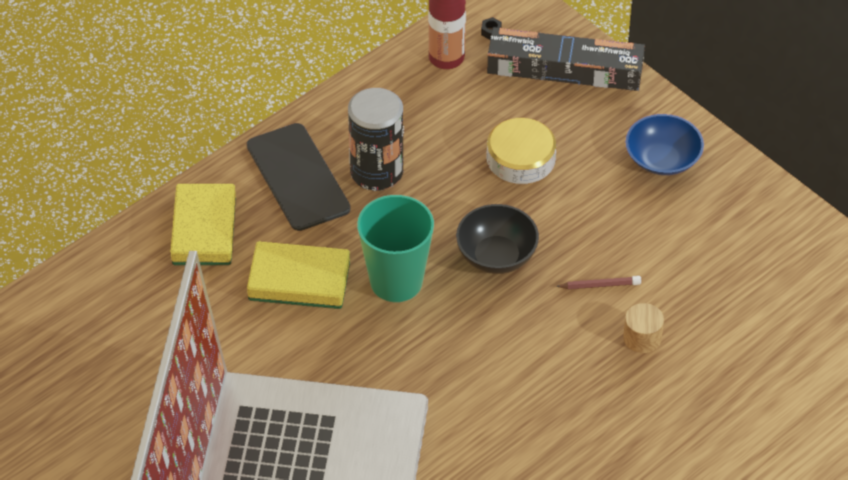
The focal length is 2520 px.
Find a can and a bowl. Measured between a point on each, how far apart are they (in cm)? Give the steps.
Can: pixel (376, 139), depth ≈ 300.7 cm
Bowl: pixel (664, 144), depth ≈ 312.9 cm
Difference across the image ≈ 35.6 cm
Depth difference = 312.9 - 300.7 = 12.2 cm
Distance = sqrt(difference across the image^2 + depth difference^2) = sqrt(35.6^2 + 12.2^2) = 37.6 cm
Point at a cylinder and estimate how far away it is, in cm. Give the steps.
Position in the image: (643, 328)
Edges: (641, 352), (646, 303)
Apparent size = sqrt((646 - 641)^2 + (352 - 303)^2) = 49 px
Physical size ≈ 5.7 cm
Distance from the camera = focal length * physical size / apparent size = 2520 * 5.7 / 49 = 293.1 cm
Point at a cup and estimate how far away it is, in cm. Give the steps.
Position in the image: (395, 245)
Edges: (395, 195), (395, 301)
Apparent size = 301 - 195 = 106 px
Physical size ≈ 12.6 cm
Distance from the camera = focal length * physical size / apparent size = 2520 * 12.6 / 106 = 299.5 cm
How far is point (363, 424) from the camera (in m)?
2.849
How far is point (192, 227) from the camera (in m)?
3.016
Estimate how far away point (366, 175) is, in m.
3.061
